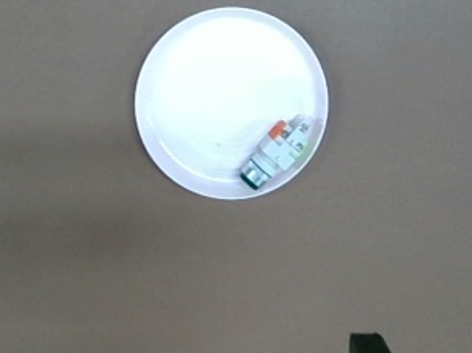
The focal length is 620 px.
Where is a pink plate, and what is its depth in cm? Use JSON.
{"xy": [220, 95], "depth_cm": 61.0}
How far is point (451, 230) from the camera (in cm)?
62.9
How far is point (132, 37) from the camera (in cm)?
60.5
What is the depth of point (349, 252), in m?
0.631
